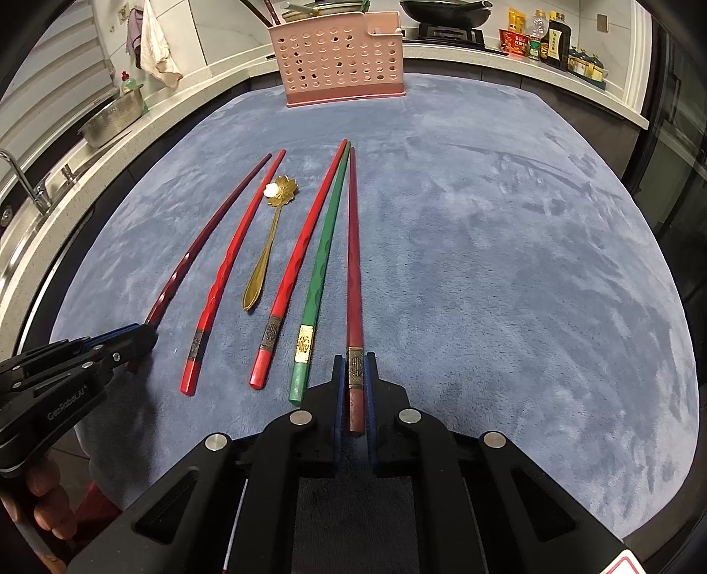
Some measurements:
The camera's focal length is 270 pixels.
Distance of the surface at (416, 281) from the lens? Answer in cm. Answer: 15.1 cm
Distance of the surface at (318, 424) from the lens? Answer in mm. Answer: 77 mm
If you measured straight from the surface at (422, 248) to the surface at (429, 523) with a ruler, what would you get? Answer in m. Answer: 0.146 m
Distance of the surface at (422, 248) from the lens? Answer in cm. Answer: 16.3 cm
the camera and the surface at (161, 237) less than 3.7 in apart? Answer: No
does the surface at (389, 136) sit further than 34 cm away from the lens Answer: No
